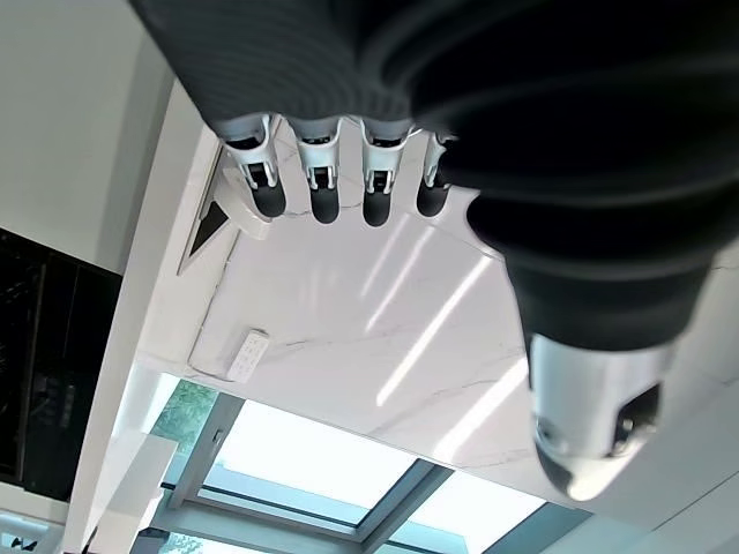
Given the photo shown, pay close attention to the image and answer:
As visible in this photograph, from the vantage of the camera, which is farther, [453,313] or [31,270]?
[453,313]

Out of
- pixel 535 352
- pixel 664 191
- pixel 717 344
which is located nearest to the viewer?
pixel 664 191

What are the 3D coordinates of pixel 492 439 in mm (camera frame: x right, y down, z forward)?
(443, 538, 1362)

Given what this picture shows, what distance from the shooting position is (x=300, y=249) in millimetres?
1002

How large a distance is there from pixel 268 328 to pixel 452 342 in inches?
22.92

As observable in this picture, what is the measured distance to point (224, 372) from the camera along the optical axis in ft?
3.925

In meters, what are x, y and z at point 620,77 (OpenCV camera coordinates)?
(0.030, -0.027, 0.044)

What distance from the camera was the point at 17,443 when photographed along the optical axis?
0.613m

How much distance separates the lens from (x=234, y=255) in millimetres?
1004

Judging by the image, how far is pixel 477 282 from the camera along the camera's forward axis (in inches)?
41.14

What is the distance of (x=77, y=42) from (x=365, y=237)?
69.0 centimetres

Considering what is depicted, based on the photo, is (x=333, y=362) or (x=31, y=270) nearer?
(x=31, y=270)

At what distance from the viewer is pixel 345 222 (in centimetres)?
96.4

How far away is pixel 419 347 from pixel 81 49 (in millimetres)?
1000

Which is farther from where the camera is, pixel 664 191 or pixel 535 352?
pixel 535 352

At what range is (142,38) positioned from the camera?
1.167ft

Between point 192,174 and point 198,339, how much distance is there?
86.0cm

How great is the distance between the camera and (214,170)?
469 millimetres

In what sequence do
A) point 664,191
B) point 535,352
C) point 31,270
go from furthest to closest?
1. point 31,270
2. point 535,352
3. point 664,191

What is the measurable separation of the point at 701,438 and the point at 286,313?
5.511 ft

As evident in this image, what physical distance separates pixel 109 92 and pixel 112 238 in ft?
0.552

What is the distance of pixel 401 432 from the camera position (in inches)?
52.24

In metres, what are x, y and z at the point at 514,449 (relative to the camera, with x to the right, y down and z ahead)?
(0.540, 0.593, 1.397)
